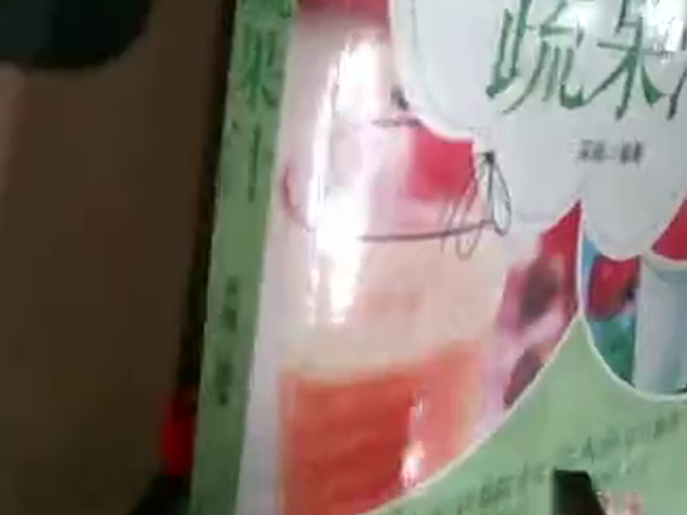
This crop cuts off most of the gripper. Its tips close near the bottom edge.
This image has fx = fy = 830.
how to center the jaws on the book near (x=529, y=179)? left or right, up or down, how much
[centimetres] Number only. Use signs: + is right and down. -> (+2.7, -6.0)
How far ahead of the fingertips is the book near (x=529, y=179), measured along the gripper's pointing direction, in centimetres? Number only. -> 0.6
